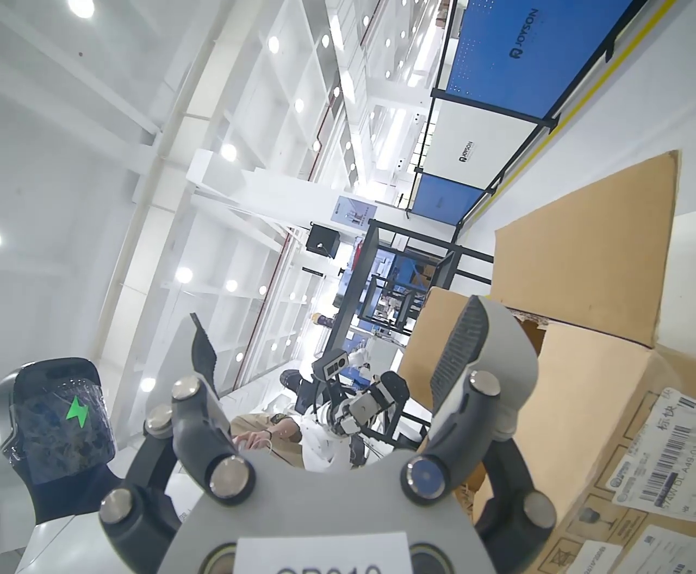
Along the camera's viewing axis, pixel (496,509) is 69 millimetres out.
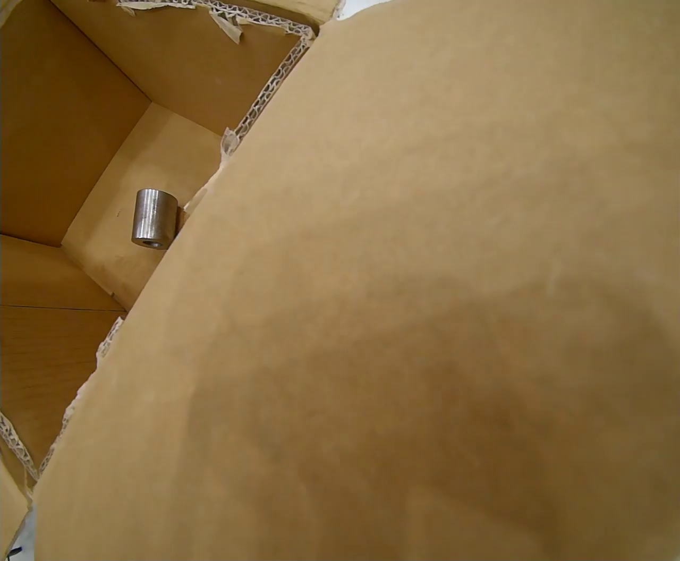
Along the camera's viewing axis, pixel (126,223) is 301 millimetres out.
